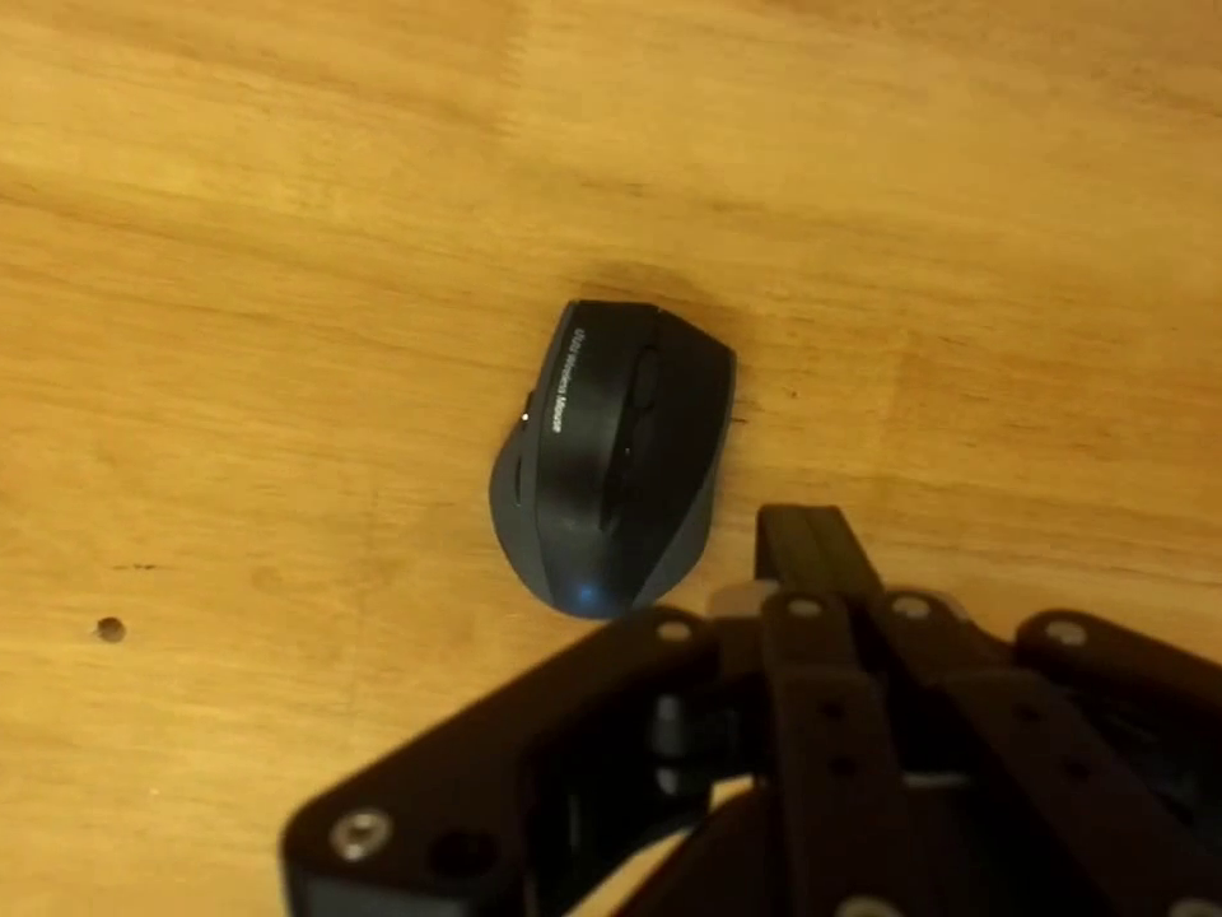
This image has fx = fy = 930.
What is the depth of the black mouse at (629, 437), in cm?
27.5
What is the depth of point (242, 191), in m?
0.263
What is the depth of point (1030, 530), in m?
0.312
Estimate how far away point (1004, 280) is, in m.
0.283
